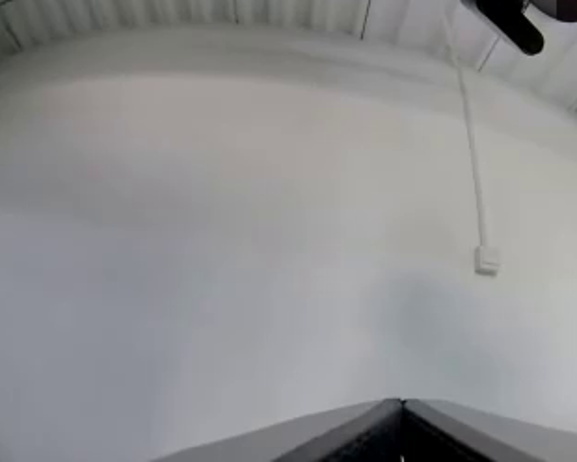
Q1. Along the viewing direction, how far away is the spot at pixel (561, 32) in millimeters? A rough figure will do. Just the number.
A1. 958

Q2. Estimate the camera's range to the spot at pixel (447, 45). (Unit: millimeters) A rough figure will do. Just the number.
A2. 1386

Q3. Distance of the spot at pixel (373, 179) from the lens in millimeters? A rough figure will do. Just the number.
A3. 1060

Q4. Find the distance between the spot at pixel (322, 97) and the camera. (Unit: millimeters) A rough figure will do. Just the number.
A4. 1294

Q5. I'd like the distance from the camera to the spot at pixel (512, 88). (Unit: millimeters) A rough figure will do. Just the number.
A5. 1342

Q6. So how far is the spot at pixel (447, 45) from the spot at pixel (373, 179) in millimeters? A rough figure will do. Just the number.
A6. 1160

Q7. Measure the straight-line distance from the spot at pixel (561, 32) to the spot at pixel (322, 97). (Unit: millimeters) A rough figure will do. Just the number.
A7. 1475

